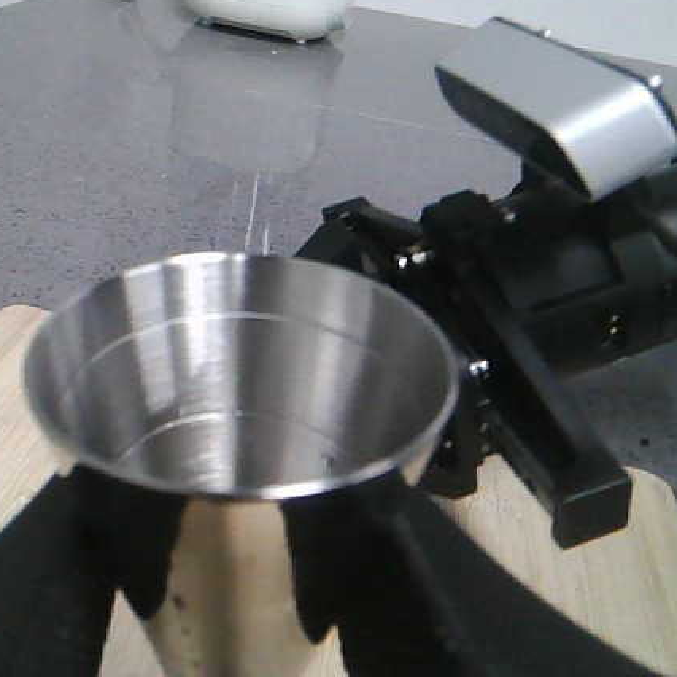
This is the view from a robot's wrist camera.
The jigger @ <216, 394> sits 15 mm from the gripper's fingertips.
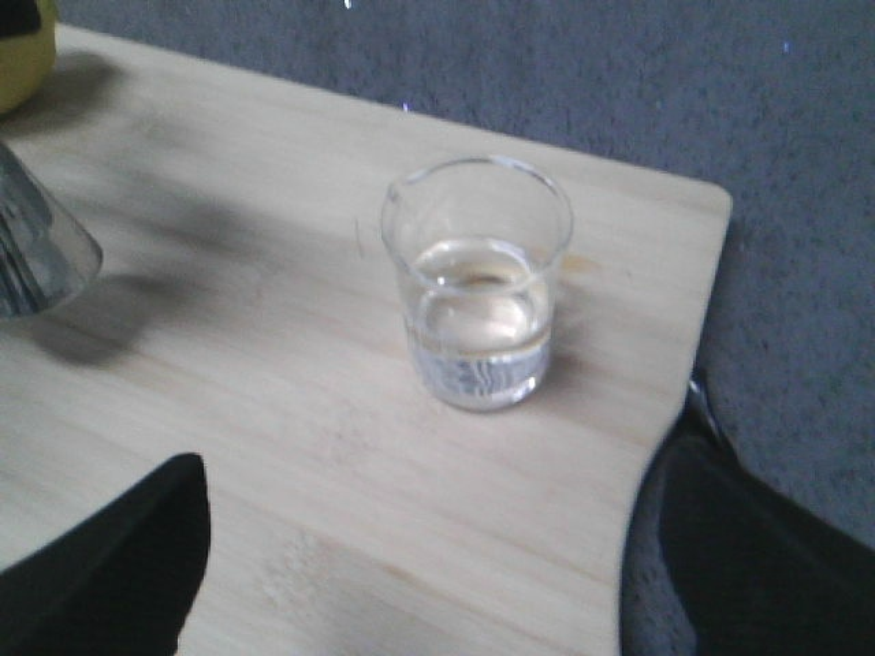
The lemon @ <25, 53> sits 278 mm from the gripper's fingertips.
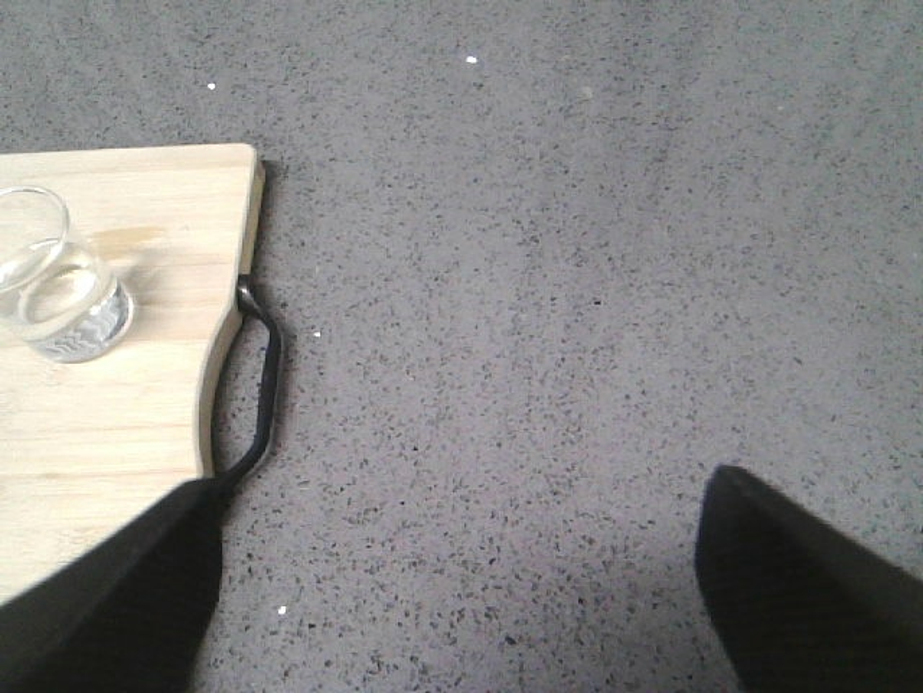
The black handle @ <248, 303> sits 231 mm from the gripper's fingertips.
